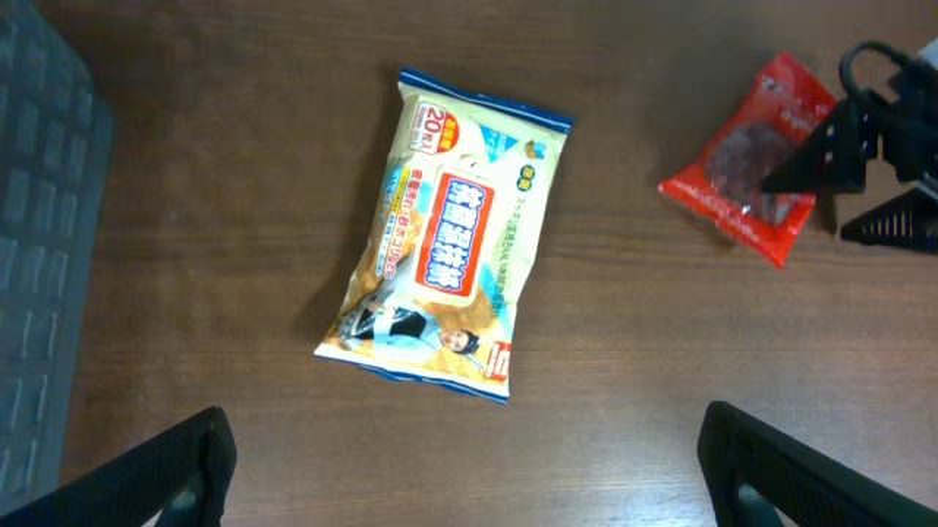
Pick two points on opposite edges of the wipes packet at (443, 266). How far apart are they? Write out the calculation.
Physical span ≈ 21.8 cm
Opposite edges: (409, 380), (495, 98)
Span in the image = √((495 − 409)² + (380 − 98)²) = 295 px
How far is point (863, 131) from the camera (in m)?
0.32
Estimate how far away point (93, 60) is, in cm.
35.4
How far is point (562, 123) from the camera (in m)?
0.38
